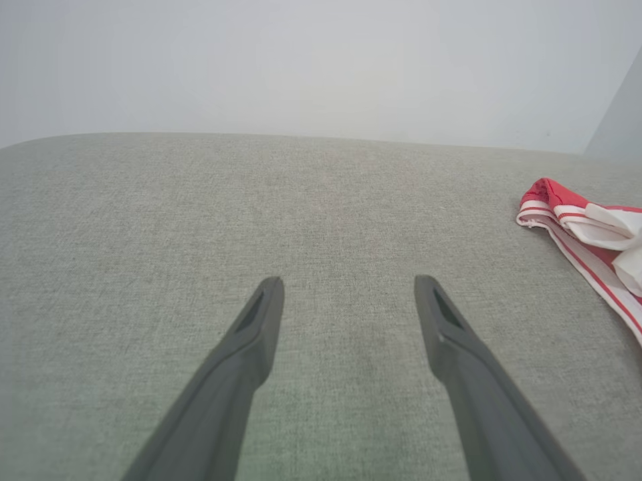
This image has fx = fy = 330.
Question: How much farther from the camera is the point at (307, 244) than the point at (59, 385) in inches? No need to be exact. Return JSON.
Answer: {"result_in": 2}

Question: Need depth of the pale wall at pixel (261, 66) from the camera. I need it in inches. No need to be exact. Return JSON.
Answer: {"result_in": 20}

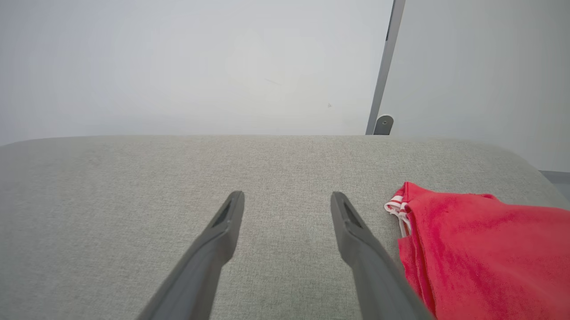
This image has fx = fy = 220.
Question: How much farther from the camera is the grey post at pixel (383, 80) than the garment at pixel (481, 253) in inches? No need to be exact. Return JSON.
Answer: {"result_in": 13}

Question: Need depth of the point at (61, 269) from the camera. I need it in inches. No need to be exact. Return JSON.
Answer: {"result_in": 9}

